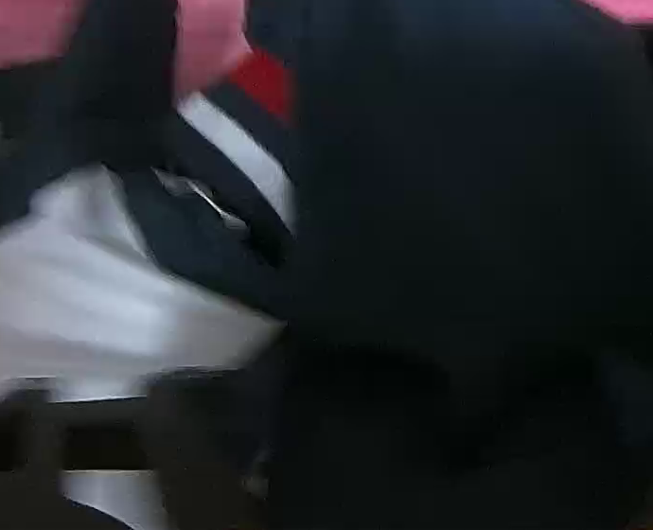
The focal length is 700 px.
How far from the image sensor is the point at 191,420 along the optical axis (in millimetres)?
85

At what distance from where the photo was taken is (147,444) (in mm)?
80

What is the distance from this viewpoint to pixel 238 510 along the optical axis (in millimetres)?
68

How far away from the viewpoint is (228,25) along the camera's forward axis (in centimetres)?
25.8
